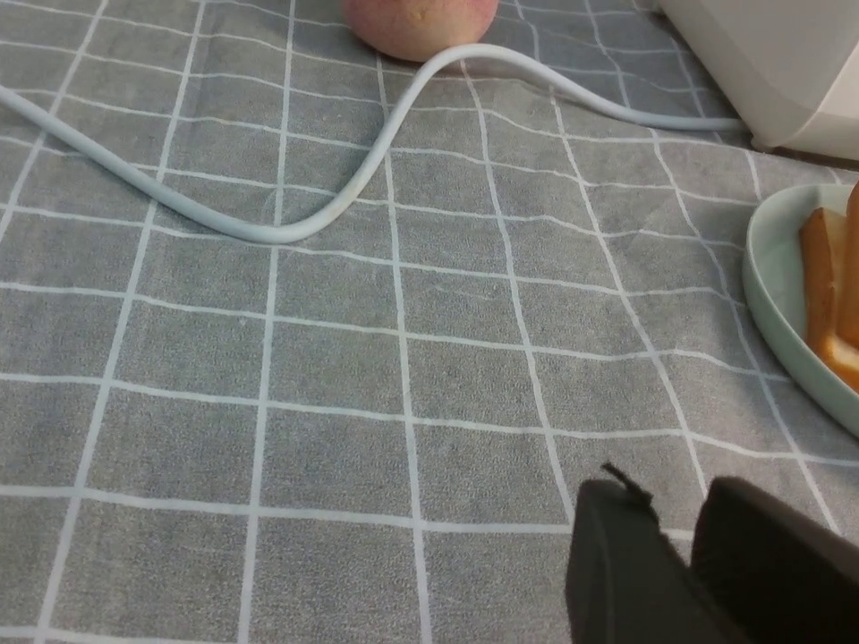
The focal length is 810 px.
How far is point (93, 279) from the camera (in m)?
0.254
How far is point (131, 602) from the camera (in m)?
0.186
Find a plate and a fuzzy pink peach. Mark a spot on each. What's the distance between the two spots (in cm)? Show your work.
Plate: pixel (771, 262), depth ~ 34.3 cm
Fuzzy pink peach: pixel (409, 28), depth ~ 39.2 cm
Difference in the image plane ~ 19.1 cm
Depth difference = 39.2 - 34.3 = 4.9 cm
Distance = sqrt(difference in the image plane**2 + depth difference**2) = sqrt(19.1**2 + 4.9**2) = 19.7 cm
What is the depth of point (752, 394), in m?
0.291
